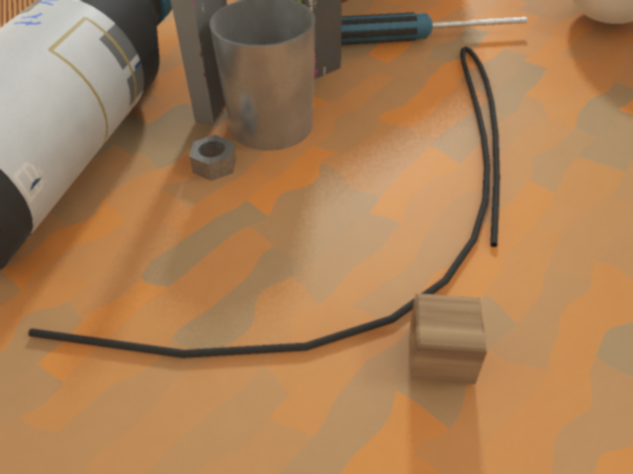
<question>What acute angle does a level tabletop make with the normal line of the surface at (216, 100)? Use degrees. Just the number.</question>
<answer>0</answer>
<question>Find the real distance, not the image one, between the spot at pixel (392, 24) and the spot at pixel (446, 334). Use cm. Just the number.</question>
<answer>22.6</answer>
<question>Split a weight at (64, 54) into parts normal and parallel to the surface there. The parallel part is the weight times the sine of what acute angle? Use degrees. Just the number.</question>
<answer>40</answer>
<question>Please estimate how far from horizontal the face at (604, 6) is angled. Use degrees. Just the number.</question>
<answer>65</answer>
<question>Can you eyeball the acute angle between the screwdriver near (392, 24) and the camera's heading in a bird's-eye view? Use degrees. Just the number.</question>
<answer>86</answer>
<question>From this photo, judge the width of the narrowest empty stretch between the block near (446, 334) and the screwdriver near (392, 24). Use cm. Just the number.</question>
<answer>20.4</answer>
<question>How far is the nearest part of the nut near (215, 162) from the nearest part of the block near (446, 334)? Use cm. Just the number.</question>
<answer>11.5</answer>
